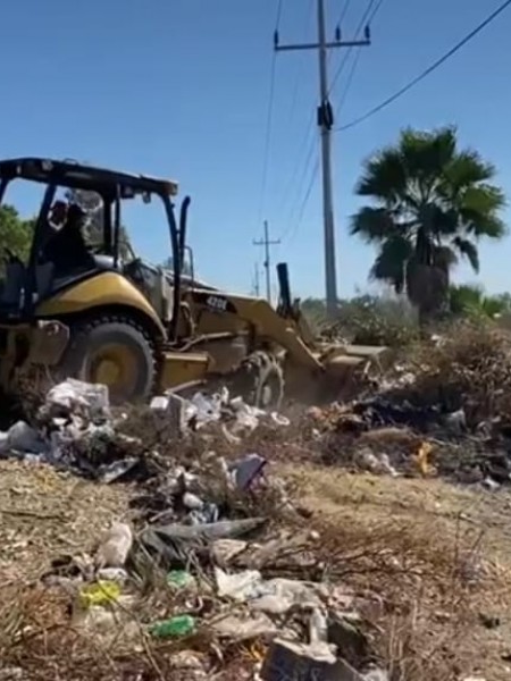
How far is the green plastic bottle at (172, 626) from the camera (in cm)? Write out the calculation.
Edge pixels: (150, 633), (196, 623)
Physical size ≈ 19.5 cm
Apparent size = √((196 - 150)² + (633 - 623)²) = 47 px
Focal length ≈ 1100 px
Distance = focal length · physical size / apparent size = 1100 · 19.5 / 47 = 456.4 cm
